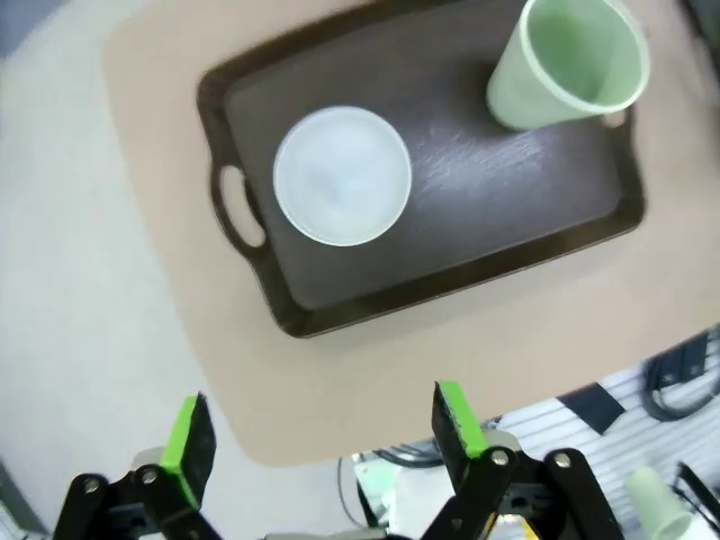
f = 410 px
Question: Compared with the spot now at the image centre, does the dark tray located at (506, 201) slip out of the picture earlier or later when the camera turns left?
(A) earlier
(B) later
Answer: A

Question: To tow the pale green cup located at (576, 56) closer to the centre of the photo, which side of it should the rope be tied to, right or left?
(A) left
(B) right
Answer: A

